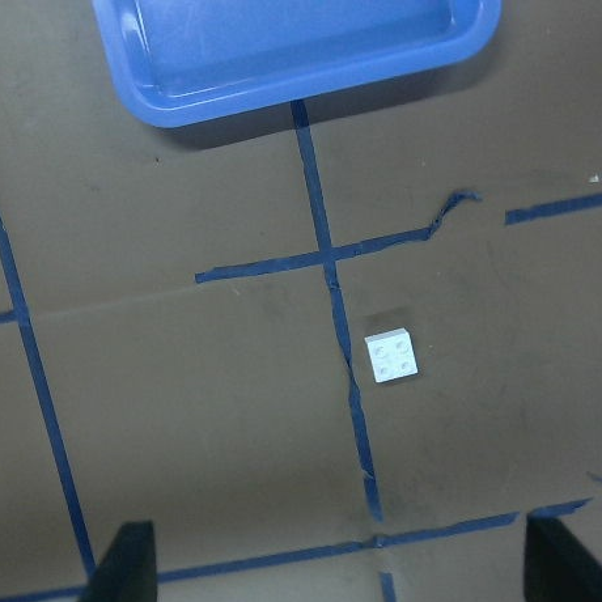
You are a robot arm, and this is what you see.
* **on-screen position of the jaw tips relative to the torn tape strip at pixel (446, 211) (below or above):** below
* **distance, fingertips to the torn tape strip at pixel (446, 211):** 34 cm
